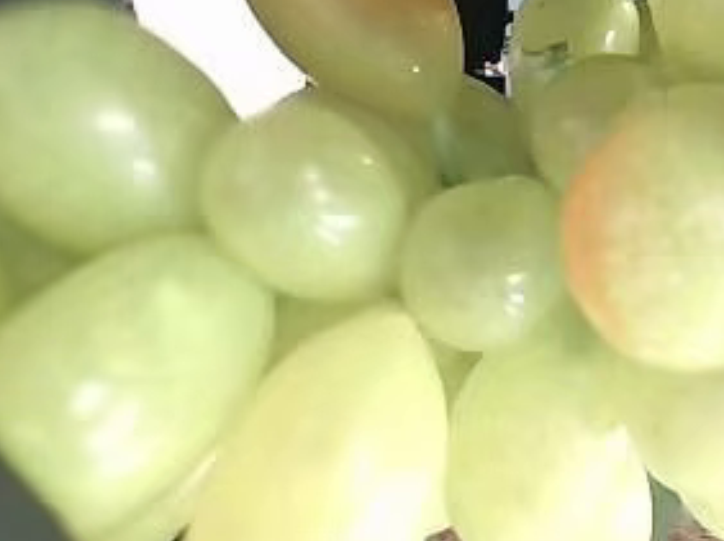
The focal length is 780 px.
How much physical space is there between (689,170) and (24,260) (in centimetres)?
6.4

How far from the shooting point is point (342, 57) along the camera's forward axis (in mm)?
82

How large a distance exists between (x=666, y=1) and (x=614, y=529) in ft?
0.194

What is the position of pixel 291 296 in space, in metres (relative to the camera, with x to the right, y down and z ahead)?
(-0.007, 0.002, 0.082)

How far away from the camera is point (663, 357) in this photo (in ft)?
0.227

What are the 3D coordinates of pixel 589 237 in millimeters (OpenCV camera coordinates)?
(21, -3, 69)

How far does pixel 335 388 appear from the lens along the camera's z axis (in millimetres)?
77

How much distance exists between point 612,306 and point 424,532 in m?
0.029

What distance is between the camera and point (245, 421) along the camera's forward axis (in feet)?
0.259

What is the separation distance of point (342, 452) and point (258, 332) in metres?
0.014

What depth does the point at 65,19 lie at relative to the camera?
0.077m

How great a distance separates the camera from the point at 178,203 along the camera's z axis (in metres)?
0.081

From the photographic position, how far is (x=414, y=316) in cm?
8.3

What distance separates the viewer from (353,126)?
0.080 meters

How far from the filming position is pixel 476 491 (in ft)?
0.271

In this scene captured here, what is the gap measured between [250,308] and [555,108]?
0.039 m

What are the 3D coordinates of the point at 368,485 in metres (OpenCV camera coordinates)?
(0.001, 0.019, 0.074)
